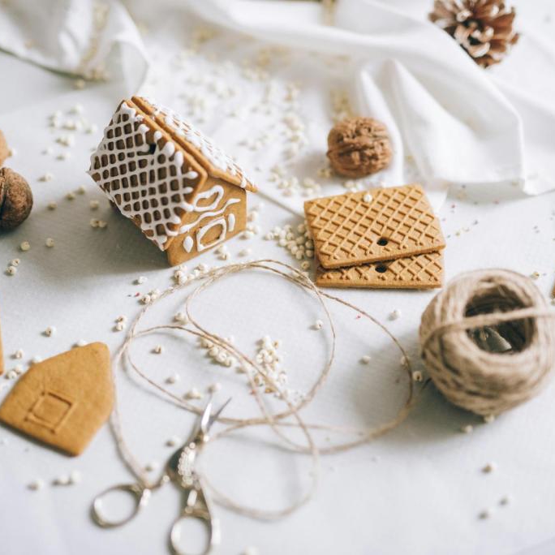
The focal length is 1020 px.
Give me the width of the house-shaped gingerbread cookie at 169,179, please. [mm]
64 millimetres.
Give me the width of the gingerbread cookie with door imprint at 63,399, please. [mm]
51 millimetres.
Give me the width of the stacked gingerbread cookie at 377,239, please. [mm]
82 millimetres.
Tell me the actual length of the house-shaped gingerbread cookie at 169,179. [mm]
96 millimetres.
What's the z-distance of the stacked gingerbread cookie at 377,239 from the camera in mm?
620 millimetres.
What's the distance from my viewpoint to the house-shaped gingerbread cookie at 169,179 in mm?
577 millimetres.
